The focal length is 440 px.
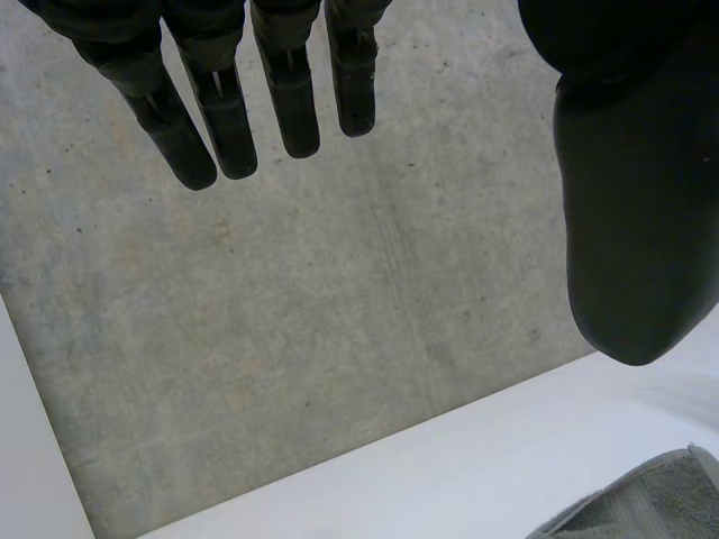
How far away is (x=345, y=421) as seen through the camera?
731 millimetres

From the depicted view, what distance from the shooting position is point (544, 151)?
0.791 m

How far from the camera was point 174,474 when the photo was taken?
0.679m

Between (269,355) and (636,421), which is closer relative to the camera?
(636,421)

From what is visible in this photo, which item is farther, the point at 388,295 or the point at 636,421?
the point at 388,295

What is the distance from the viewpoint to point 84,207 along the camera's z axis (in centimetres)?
64.4

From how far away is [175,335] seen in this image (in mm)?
674

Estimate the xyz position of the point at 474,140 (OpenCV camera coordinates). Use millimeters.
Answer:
(198, -230, 763)

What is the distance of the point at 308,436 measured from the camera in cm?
71.9

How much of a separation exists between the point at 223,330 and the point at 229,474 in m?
0.230

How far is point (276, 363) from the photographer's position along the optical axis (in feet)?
2.315

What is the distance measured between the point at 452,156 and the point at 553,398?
431 millimetres

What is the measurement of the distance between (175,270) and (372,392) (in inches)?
14.61

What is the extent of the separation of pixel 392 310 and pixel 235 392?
285 millimetres

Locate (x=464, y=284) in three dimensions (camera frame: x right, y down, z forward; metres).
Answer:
(0.181, 0.020, 0.767)

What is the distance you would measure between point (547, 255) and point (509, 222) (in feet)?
0.316

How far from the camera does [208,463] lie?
689 mm

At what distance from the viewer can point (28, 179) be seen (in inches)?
24.80

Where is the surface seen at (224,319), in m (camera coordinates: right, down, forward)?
(-0.213, 0.072, 0.687)
